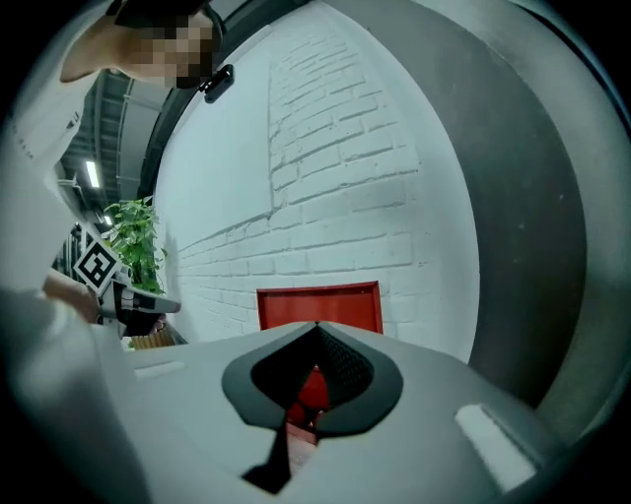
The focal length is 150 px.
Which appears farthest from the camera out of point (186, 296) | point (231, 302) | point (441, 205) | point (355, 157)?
point (186, 296)

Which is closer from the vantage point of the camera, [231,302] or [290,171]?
[290,171]

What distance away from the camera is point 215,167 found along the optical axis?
1.907 ft

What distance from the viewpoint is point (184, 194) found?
0.801 meters

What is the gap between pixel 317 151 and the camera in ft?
1.134

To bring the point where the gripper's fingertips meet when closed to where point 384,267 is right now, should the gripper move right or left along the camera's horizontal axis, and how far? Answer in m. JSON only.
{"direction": "right", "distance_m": 0.146}

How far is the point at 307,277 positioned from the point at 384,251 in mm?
197

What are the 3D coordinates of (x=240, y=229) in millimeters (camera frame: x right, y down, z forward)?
(-274, -72, 497)

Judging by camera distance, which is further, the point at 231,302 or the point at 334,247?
the point at 231,302

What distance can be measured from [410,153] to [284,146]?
1.134 feet

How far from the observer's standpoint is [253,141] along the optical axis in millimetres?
450

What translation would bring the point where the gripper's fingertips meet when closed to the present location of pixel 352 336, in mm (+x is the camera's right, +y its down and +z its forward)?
(30, 3, -19)

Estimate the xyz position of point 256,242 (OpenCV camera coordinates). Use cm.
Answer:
(-19.2, -2.3, 45.8)

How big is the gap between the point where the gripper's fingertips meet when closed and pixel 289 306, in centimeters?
32.6

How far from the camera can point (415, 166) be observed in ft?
0.810

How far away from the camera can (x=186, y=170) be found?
80.2 cm

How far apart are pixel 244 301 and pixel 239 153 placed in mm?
582

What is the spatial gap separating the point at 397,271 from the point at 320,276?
0.575 feet

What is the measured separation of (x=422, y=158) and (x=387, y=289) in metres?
0.280

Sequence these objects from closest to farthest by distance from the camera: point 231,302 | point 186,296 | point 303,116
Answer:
point 303,116, point 231,302, point 186,296

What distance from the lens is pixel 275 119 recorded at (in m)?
0.406

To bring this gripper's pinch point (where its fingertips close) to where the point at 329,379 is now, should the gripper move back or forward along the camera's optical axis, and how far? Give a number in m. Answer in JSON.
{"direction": "back", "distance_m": 0.020}

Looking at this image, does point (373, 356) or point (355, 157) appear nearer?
point (373, 356)

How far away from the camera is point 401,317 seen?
27.5 cm

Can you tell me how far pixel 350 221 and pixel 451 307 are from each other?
0.906 ft

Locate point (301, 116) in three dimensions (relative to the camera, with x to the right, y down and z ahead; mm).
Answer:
(-47, -405, 362)

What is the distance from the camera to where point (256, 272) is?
0.465 m
